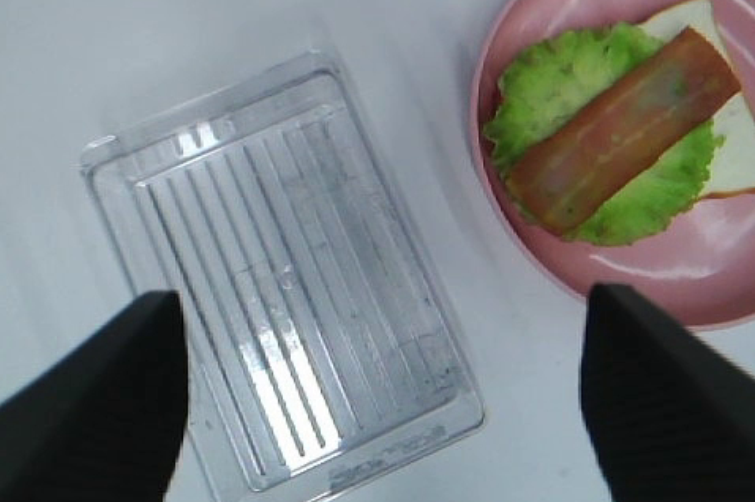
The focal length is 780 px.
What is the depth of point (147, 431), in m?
0.10
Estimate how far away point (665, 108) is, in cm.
39.6
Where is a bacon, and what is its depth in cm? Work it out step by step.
Position in the image: (623, 131)
Endpoints: (526, 209), (718, 52)
Span in pixels = √((718 − 526)² + (209 − 52)²) = 248 px
Actual span ≈ 12.6 cm
Distance from the camera = focal length × actual span ÷ span in pixels = 780 × 12.6 ÷ 248 = 39.6 cm
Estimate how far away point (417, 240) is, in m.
0.42
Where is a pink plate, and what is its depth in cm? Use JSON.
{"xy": [735, 258], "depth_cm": 42.1}
